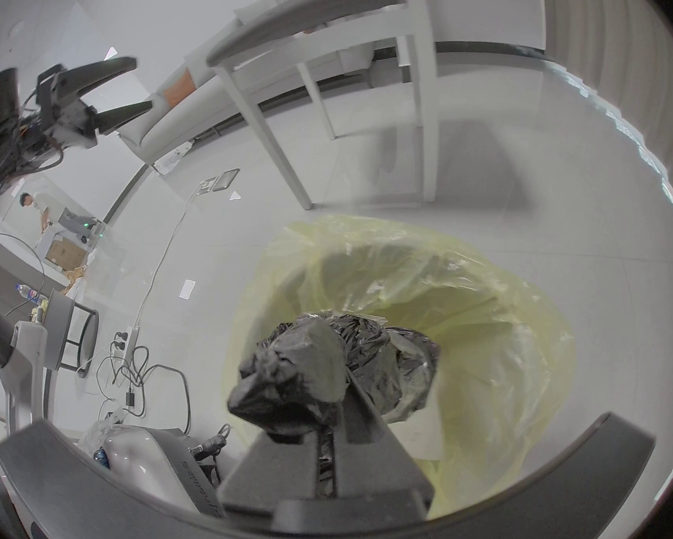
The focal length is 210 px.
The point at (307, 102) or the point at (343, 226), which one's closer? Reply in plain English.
When the point at (343, 226) and the point at (307, 102) are compared by distance to the camera, the closer is the point at (343, 226).
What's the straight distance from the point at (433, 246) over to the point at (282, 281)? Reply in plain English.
Measured point to point, the point at (433, 246) and the point at (282, 281) are 0.128 m apart.
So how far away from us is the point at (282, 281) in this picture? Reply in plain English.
From the lens, the point at (282, 281) is about 0.182 m away.
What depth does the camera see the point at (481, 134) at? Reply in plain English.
The depth of the point at (481, 134) is 0.505 m.
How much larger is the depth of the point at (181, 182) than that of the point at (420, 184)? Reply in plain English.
The distance from the camera to the point at (181, 182) exceeds that to the point at (420, 184) by 0.655 m.
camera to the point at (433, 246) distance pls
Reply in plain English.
Measured from the camera, the point at (433, 246) is 0.142 m away.
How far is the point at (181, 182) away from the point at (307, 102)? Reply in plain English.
The point at (181, 182) and the point at (307, 102) are 1.026 m apart.
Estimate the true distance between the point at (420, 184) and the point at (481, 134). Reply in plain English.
The distance from the point at (420, 184) to the point at (481, 134) is 0.329 m.
